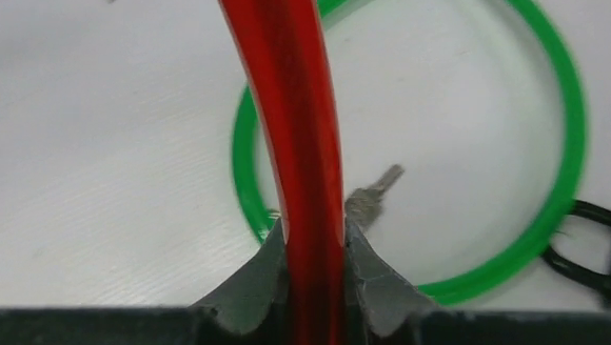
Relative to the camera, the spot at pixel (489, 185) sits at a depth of 0.24 m.
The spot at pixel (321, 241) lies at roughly 0.09 m from the camera.
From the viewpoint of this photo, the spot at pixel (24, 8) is 0.31 m away.
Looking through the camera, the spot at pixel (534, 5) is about 0.26 m away.
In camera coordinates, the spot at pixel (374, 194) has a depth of 0.24 m.
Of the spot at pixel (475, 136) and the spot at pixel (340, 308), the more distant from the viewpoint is the spot at pixel (475, 136).
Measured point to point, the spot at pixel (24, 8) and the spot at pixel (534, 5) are 0.32 m apart.
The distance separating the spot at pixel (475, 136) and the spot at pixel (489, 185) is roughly 0.03 m.
